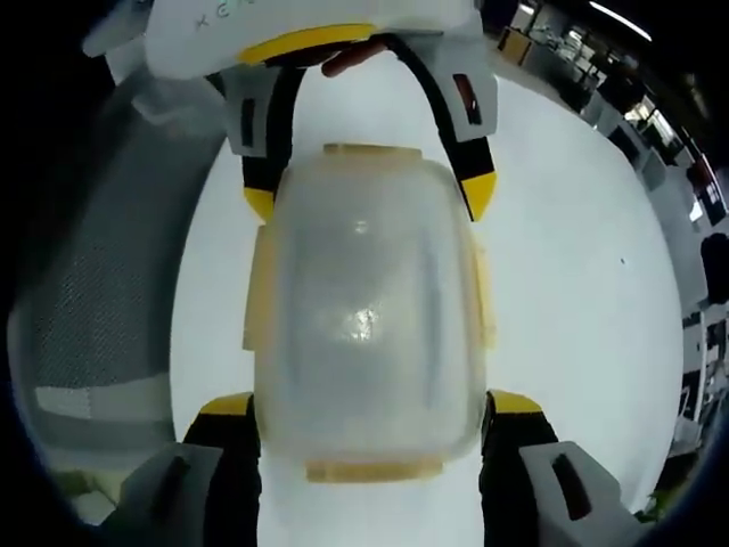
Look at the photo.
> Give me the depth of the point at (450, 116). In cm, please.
8.0 cm
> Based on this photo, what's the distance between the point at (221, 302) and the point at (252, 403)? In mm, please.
117 mm
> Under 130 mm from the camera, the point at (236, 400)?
Yes
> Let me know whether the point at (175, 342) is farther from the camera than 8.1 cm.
Yes
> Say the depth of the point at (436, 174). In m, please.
0.125 m
